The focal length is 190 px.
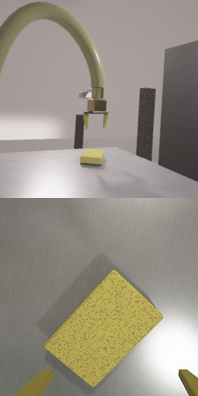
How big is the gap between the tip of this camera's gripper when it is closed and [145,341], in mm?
129

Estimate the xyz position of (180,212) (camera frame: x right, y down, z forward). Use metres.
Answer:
(0.090, -0.093, 0.209)

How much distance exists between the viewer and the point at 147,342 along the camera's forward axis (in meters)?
0.24

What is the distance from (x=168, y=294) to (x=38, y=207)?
17.6 cm

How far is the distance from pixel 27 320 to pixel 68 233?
0.12 metres

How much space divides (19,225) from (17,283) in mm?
64

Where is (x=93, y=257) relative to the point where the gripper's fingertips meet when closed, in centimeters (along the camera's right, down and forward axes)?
(-1.6, -9.1, 10.6)

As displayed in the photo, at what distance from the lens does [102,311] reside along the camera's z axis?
8.02 inches

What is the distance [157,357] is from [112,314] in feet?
0.29

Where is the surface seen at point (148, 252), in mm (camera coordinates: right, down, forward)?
(57, -51, 219)

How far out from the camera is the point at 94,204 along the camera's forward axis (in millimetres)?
214

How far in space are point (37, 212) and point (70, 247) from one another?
5.1cm

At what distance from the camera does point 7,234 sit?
8.86 inches

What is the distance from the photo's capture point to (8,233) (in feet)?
0.74

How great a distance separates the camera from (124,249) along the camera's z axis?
220 millimetres

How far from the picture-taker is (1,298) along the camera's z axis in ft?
0.78

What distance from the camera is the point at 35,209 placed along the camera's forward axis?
219mm

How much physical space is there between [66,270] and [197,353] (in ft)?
0.62

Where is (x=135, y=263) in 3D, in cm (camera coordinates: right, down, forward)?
(4.3, -3.9, 22.2)

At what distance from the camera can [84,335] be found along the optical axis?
0.21 meters
